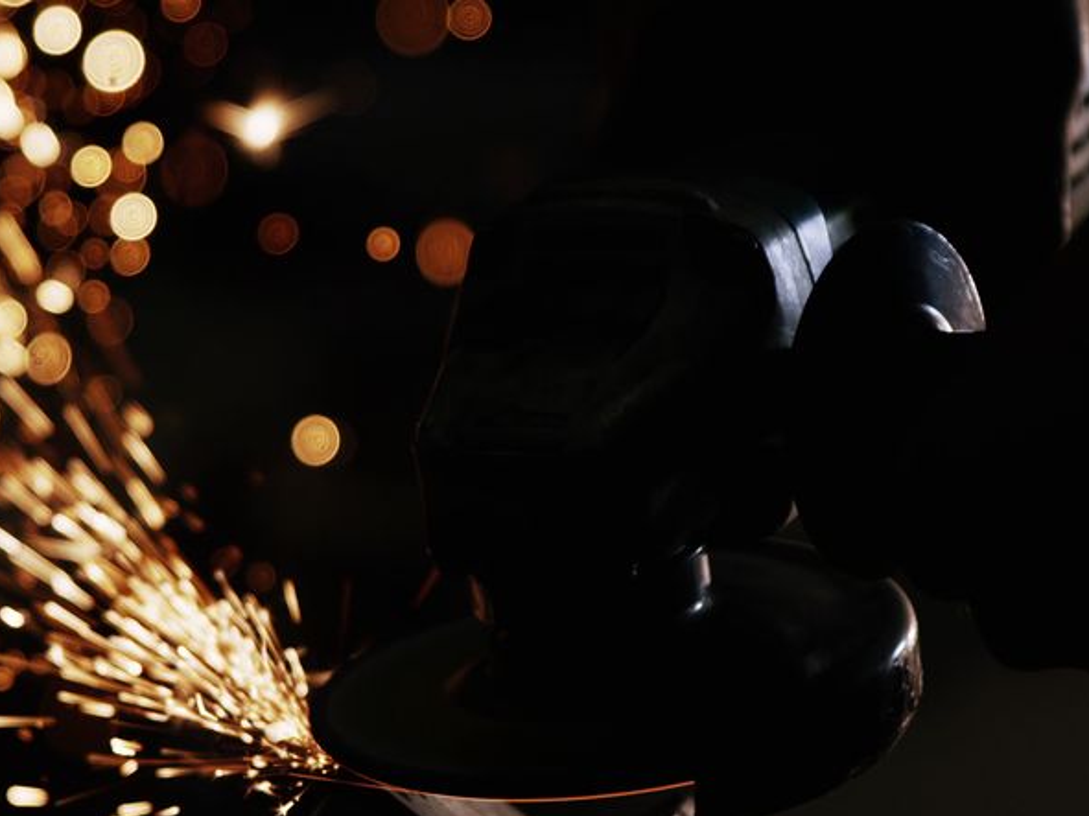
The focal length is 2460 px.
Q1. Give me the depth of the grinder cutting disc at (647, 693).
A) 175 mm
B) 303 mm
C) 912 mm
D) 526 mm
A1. D

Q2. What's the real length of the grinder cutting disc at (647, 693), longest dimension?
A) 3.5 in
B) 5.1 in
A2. B

